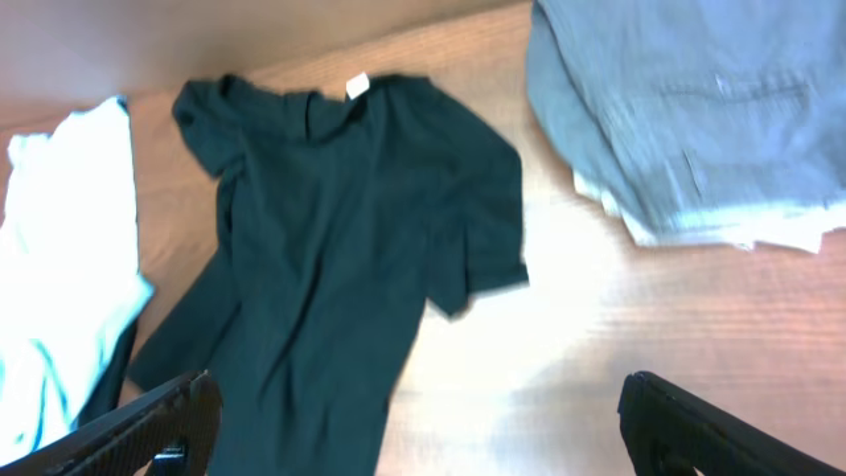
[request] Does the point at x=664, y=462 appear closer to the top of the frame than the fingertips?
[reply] no
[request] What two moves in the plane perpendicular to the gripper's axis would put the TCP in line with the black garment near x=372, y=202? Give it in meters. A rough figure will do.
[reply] left by 0.06 metres, down by 0.10 metres
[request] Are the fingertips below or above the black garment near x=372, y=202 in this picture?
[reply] below
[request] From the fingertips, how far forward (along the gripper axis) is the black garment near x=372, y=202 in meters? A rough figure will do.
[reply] 0.40 metres
